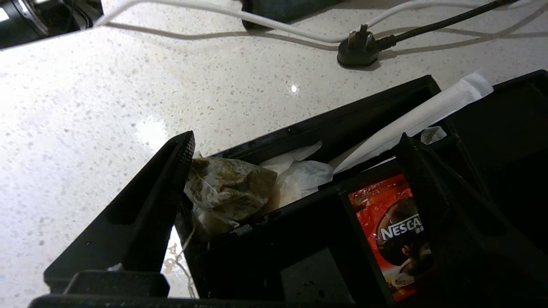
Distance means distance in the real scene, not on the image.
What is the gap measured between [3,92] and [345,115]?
31.3 centimetres

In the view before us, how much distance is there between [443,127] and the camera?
16.0cm

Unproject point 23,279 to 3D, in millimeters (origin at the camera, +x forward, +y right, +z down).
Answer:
(187, -173, 86)

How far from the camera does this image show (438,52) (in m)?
0.287

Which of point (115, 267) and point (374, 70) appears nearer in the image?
point (115, 267)

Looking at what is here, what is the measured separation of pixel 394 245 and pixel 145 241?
145 mm

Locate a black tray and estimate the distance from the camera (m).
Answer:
(325, 124), 0.147 m

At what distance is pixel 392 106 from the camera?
6.32 inches

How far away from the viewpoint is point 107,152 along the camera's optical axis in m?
0.226

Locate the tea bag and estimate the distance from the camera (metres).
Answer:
[227,185], 0.127 metres

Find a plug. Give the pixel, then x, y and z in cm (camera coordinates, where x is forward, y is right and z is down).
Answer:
(359, 48), at (26.3, 8.1, -10.2)

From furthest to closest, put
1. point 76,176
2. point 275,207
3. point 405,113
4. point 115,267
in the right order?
point 76,176 > point 405,113 > point 275,207 > point 115,267

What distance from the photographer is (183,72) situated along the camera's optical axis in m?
0.261

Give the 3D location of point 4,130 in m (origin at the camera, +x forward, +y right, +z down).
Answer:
(0.237, -0.236, -0.021)

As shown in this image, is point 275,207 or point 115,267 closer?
point 115,267

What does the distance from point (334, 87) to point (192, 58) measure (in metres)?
0.142

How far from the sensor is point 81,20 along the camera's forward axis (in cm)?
102.1

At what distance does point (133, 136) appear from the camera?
0.763 ft

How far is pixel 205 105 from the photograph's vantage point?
24.6 centimetres

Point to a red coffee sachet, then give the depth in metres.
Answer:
[394,227], 0.165 metres

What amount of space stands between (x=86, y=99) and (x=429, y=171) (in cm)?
28.1
